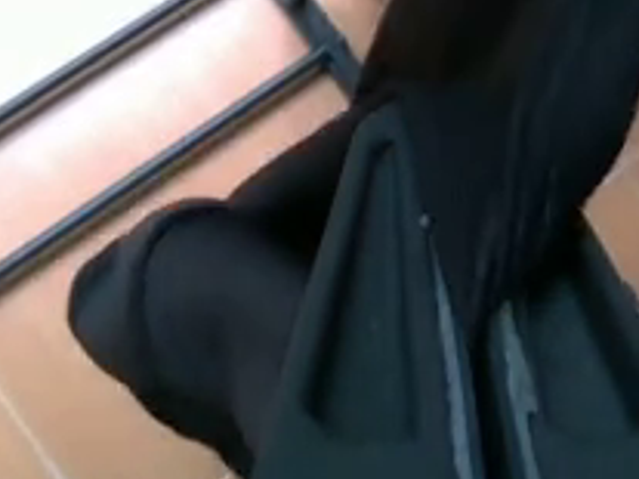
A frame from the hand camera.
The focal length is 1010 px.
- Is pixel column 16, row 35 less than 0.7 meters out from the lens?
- nope
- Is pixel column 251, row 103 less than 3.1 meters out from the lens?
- yep
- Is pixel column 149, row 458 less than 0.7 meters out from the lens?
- nope
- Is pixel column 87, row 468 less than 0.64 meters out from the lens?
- nope
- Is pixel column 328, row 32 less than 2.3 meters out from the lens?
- yep
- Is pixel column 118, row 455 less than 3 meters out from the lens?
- yep
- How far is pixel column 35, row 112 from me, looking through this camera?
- approximately 1.30 meters
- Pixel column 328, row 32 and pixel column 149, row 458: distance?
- approximately 0.60 meters
